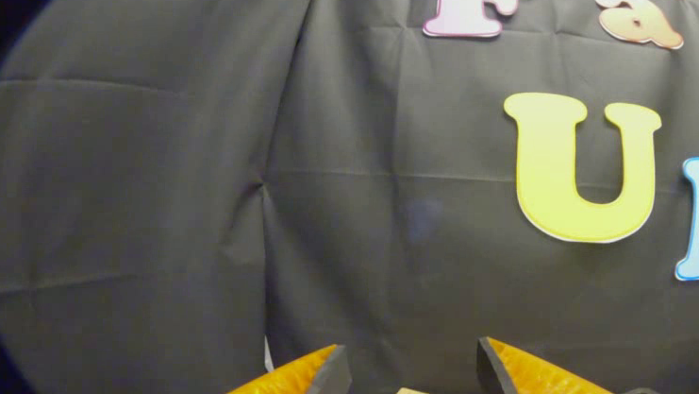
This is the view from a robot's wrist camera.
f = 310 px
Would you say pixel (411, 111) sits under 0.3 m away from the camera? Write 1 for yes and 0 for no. 0
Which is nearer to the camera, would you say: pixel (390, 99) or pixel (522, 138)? Pixel (522, 138)
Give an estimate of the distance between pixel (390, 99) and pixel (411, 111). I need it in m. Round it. 0.07 m
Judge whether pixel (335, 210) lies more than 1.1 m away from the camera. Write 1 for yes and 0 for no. 0
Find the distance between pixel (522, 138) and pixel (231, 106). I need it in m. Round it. 0.64 m
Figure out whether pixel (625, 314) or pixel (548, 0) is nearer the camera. Pixel (625, 314)
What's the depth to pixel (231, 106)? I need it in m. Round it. 0.66 m
